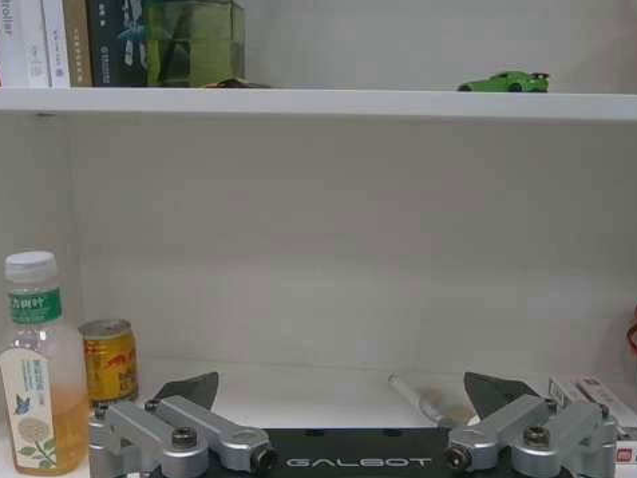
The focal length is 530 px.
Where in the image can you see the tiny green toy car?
(503, 83)

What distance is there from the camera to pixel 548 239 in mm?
655

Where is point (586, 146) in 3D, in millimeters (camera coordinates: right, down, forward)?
(318, -109, 630)

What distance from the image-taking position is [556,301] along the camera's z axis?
0.670 metres

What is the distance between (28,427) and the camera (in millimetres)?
464

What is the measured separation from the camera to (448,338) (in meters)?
0.692

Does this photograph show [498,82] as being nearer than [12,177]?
Yes

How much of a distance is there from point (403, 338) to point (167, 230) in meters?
0.341

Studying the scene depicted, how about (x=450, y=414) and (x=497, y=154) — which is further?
(x=497, y=154)

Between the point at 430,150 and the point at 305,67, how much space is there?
17.9 centimetres

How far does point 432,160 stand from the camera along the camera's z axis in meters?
0.648

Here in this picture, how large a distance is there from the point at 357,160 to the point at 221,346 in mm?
312

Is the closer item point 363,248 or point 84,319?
point 363,248

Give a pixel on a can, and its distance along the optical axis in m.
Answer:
[110,359], 0.579 m

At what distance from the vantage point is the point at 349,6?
0.621 m

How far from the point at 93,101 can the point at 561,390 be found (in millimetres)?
587

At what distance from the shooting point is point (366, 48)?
0.629 meters

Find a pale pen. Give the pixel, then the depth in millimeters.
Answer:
(414, 396), 613 millimeters

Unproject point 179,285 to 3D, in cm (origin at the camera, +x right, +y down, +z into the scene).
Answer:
(-18.6, 6.3, 70.9)

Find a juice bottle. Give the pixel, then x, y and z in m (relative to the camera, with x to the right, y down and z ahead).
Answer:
[42, 367], at (-0.241, 0.112, 0.452)

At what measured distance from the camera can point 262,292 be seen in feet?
2.298
